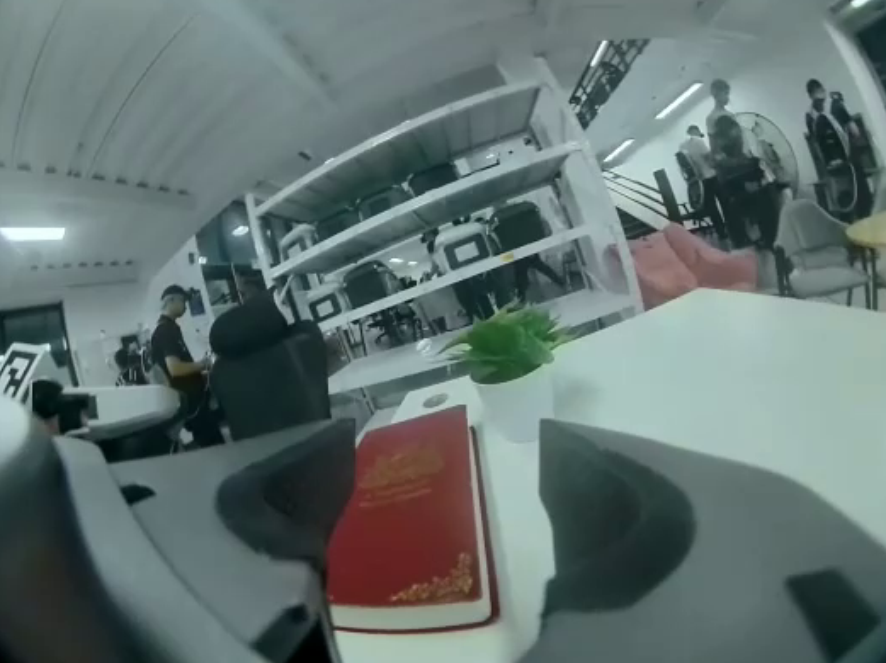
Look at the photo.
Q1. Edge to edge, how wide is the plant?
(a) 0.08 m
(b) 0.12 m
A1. a

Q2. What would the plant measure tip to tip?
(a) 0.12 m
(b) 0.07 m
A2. a

